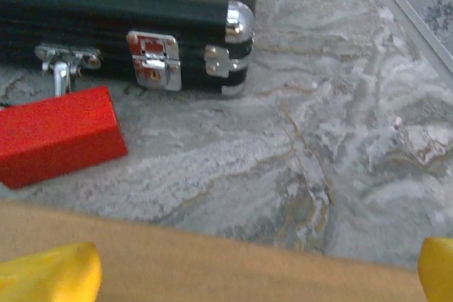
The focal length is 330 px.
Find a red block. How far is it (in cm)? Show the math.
Location: (43, 140)
Endpoints: (39, 100), (62, 174)
Size in pixels = √((62 - 39)² + (174 - 100)²) = 77 px
Physical size ≈ 3.9 cm
Depth = focal length × physical size / size in pixels = 330 × 3.9 / 77 = 16.7 cm
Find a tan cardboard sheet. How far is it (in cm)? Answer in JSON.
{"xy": [171, 280], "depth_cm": 10.5}
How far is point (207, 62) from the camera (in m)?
0.185
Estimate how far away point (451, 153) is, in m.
0.217
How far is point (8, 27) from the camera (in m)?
0.171
